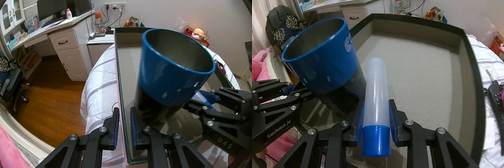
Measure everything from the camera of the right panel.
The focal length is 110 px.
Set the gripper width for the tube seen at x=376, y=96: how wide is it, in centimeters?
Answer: 2.5 centimeters
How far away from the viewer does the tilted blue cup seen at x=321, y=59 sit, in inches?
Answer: 2.6 inches
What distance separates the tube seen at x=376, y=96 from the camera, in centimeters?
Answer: 11.2 centimeters
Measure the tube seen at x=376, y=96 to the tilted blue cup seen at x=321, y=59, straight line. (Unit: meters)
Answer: 0.068 meters
